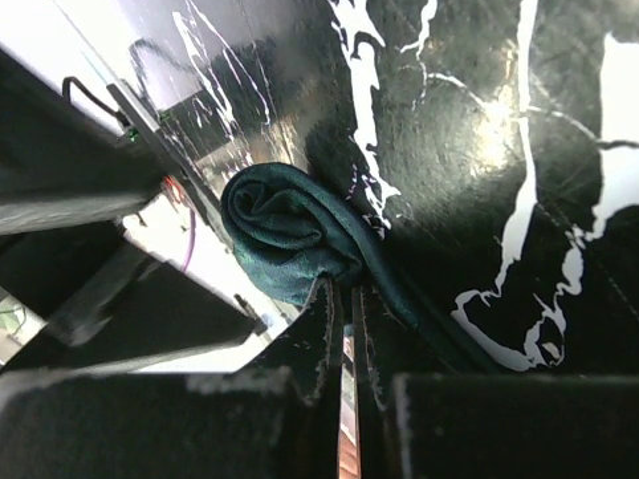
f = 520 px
Test item: indicate whether the fabric seen at (294,234) is located left or right of the gripper.
A: right
B: left
B: left
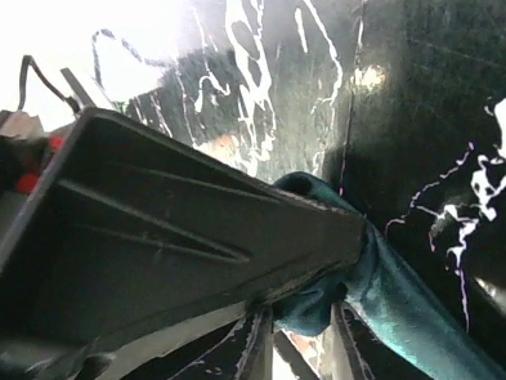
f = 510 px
Test item: indicate whether the fabric seen at (381,287) is located left or right of the gripper.
A: left
B: right
B: right
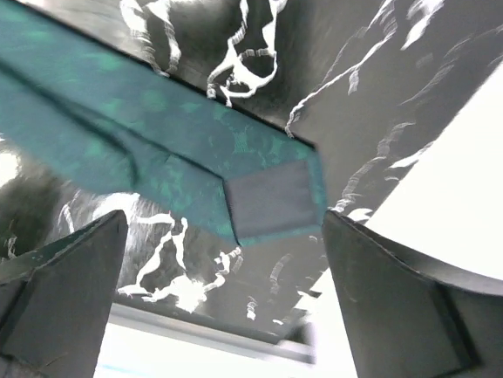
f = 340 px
Test item: indicate whether the fabric seen at (114,127) is located left or right of the gripper.
A: right
B: left
B: left
